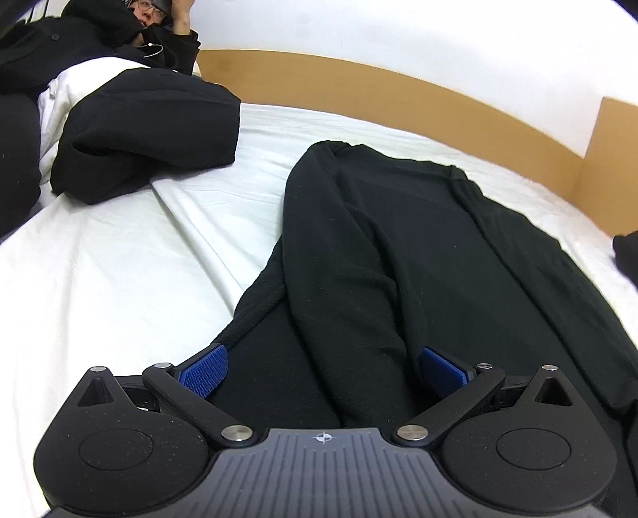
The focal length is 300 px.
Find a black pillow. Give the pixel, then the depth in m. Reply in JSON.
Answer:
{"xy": [151, 132], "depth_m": 0.278}

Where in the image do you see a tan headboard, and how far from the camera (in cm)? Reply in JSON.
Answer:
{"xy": [398, 99], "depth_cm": 82.1}

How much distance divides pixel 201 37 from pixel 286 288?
3.652 ft

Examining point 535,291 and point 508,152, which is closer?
point 535,291

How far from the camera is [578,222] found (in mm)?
663

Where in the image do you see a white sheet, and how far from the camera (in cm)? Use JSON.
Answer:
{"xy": [119, 279], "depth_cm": 19.1}

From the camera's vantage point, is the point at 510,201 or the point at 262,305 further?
the point at 510,201

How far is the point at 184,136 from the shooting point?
1.045 feet

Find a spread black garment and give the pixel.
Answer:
(398, 247)

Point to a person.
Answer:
(99, 36)

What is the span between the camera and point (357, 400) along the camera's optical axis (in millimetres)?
130

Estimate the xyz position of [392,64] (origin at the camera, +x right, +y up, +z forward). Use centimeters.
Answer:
(21.1, 69.7, 77.9)

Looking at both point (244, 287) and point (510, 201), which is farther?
point (510, 201)

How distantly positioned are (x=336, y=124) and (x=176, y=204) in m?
0.623

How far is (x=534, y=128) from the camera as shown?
2.591ft

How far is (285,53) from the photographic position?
2.484ft

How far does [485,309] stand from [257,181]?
31.6 cm

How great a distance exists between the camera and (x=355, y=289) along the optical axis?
0.208 metres

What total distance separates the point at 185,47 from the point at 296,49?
14.78 inches

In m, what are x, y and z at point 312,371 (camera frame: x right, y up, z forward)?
(-0.008, -0.049, 0.146)

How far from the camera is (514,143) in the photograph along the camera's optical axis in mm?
836

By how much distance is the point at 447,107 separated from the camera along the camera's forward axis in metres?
0.810
